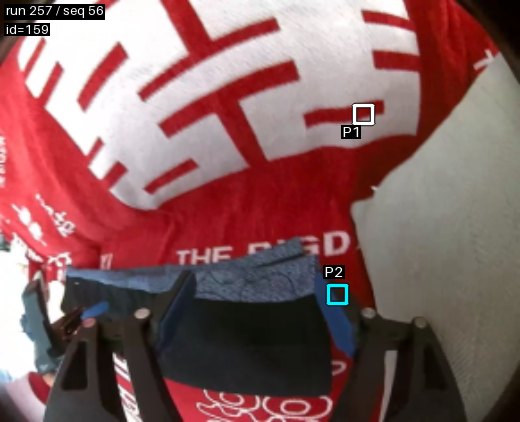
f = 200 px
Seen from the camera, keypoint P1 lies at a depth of 12.4 centimetres.
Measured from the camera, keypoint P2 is 8.7 centimetres away.
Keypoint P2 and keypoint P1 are 13.3 centimetres apart.
